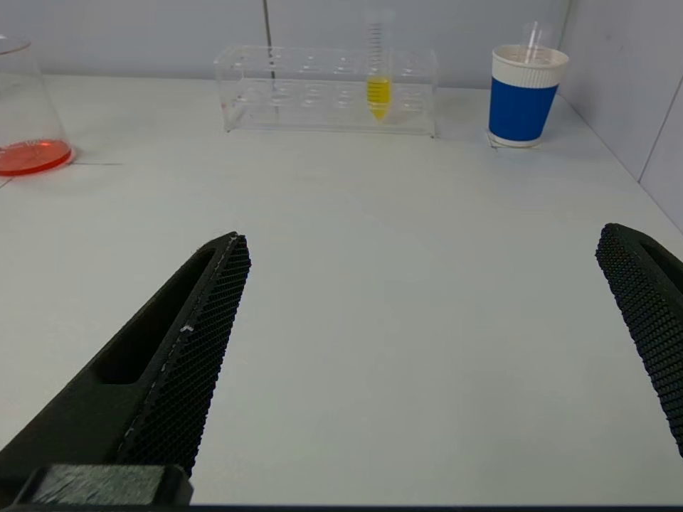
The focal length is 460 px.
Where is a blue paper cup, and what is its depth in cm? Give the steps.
Pixel: (524, 80)
Edges: (521, 147), (529, 62)
Apparent size = √((529 - 521)² + (147 - 62)²) = 85 px
Actual size ≈ 8.8 cm
Depth = focal length · actual size / apparent size = 460 · 8.8 / 85 = 47.6 cm
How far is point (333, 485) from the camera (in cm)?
21.1
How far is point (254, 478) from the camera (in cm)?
21.1
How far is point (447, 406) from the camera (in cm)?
24.5
